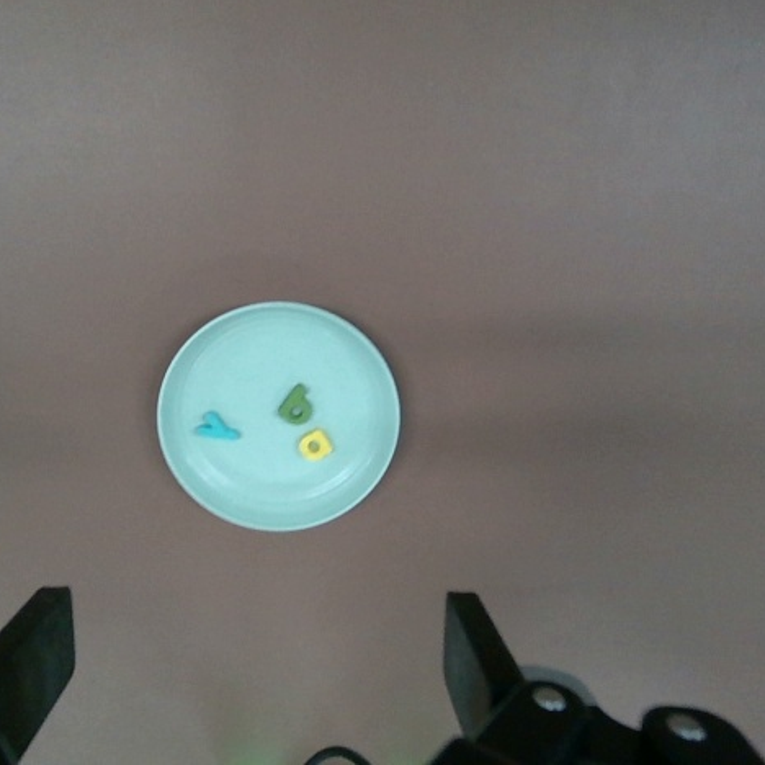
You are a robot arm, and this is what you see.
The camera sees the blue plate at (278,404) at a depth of 0.537 m.
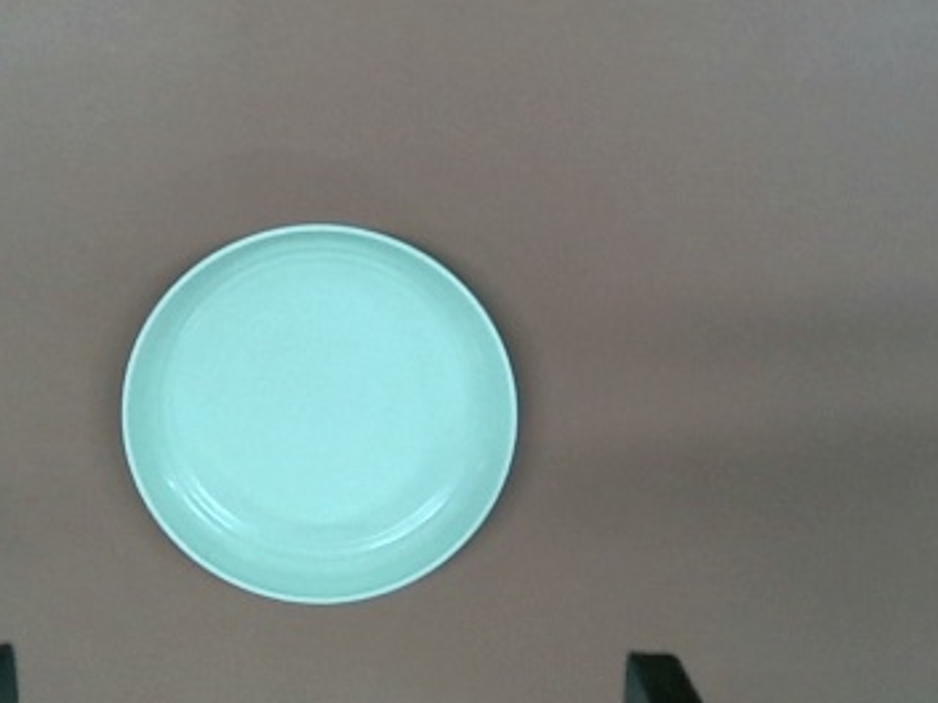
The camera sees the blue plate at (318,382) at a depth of 0.536 m.
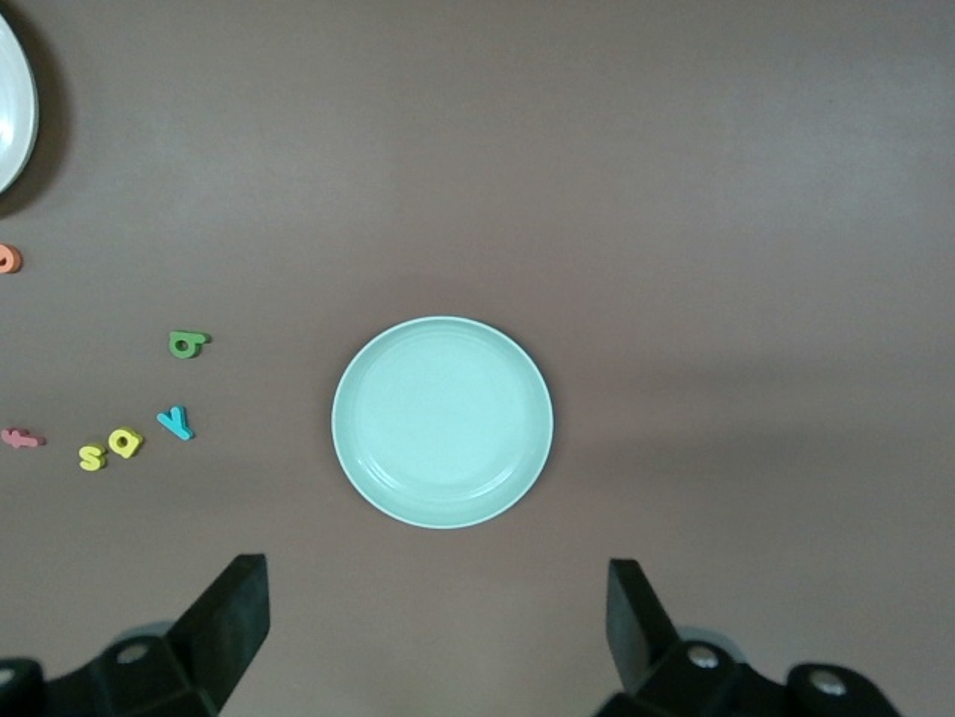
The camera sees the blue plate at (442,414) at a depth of 0.537 m.
